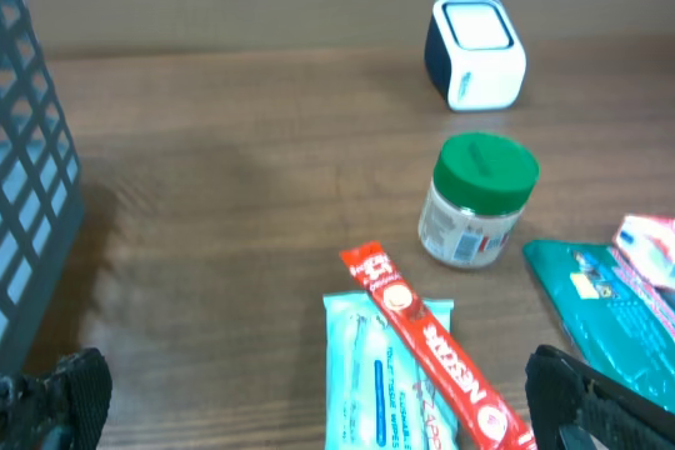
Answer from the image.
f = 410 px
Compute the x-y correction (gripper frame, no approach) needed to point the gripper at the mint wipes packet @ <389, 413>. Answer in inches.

1.4 in to the right; 4.1 in down.

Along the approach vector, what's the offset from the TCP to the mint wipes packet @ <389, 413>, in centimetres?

About 7.3 cm.

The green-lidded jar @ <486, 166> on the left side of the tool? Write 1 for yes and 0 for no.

0

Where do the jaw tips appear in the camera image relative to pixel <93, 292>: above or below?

Below.

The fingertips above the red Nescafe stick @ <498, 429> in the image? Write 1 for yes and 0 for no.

1.

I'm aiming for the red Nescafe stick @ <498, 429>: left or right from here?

Right.

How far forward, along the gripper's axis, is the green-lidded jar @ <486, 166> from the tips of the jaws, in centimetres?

About 18.9 cm.

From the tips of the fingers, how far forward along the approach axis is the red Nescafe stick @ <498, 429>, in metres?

About 0.065 m.

